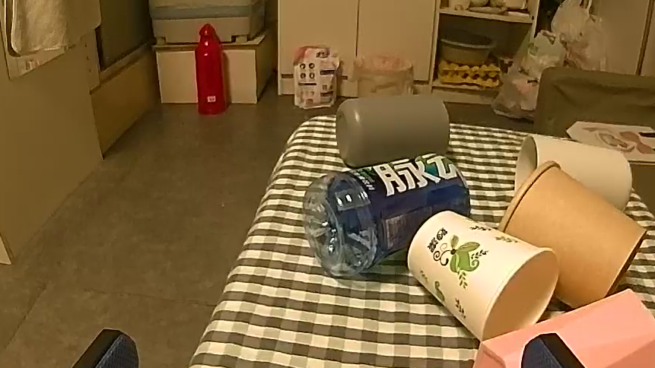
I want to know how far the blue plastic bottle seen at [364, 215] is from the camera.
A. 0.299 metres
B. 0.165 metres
A
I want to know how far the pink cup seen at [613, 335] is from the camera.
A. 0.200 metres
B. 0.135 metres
A
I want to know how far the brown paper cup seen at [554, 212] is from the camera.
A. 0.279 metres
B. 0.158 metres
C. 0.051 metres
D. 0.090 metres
A
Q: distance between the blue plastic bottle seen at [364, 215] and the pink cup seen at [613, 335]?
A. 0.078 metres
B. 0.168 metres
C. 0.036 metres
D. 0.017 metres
B
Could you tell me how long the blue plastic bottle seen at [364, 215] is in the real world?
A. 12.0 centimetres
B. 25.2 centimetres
A
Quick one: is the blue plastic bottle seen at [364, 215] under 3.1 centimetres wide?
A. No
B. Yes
A
